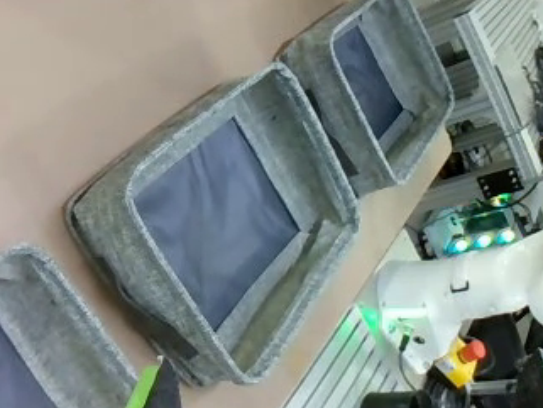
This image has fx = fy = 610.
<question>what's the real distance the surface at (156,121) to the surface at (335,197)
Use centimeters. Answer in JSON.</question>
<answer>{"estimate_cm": 23}</answer>
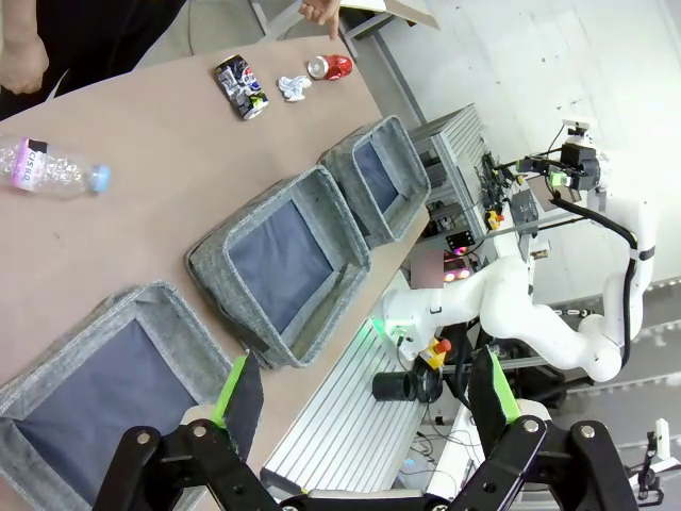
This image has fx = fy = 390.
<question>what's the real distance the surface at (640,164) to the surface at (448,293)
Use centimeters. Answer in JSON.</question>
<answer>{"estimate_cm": 306}</answer>
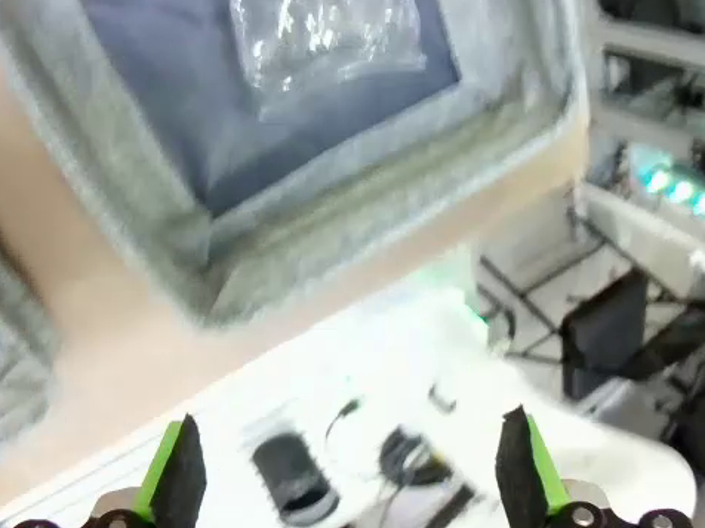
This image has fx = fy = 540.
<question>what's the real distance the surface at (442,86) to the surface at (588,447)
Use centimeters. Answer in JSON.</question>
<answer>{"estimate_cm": 30}</answer>
